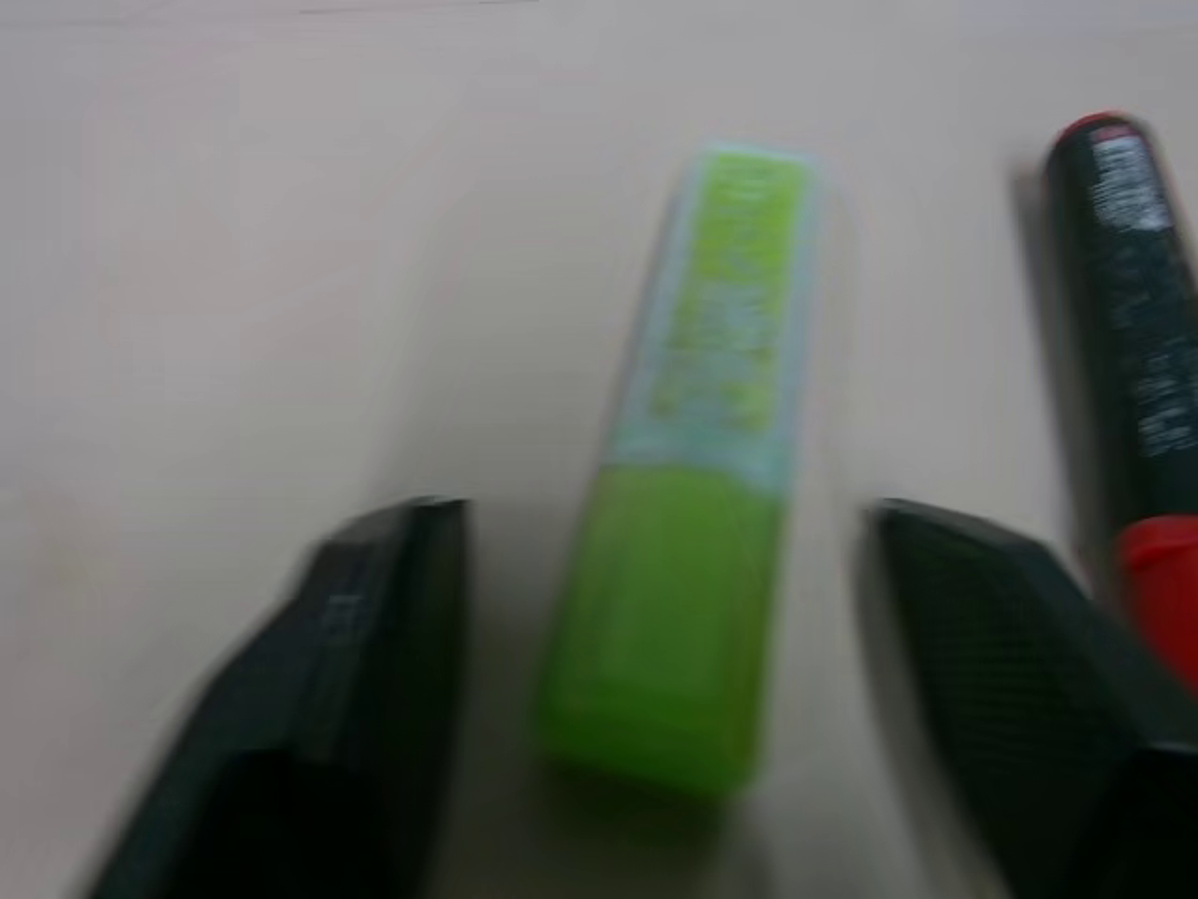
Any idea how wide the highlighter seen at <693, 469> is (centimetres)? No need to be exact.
2
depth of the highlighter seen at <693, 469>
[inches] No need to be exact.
4
